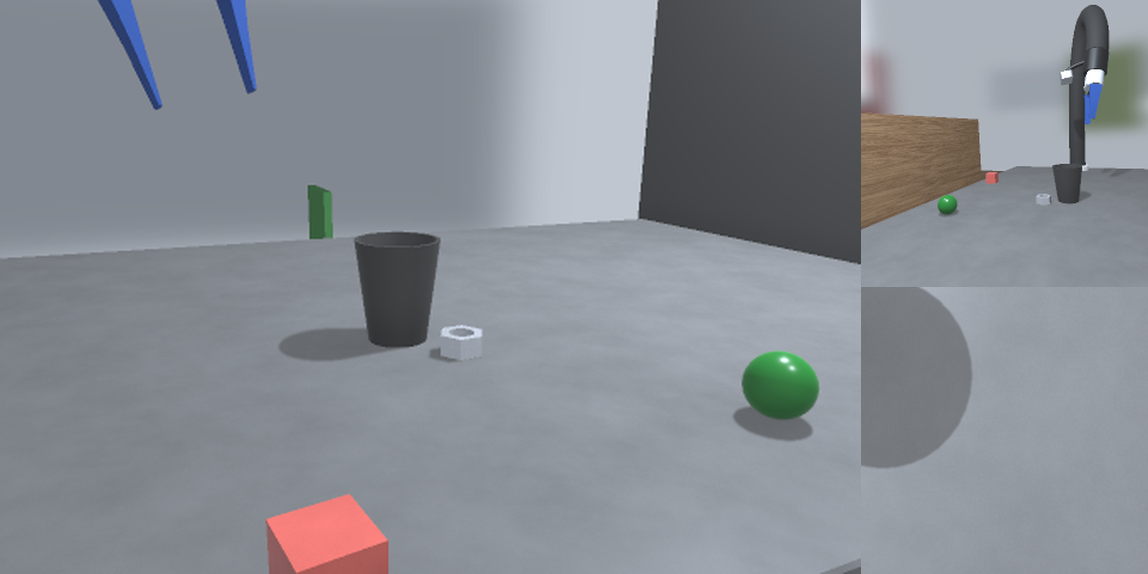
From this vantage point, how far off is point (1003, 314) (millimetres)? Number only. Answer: 321
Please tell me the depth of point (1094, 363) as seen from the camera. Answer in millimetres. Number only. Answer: 316
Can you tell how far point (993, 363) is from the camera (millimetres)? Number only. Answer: 323
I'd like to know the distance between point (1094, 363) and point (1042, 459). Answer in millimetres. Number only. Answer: 45
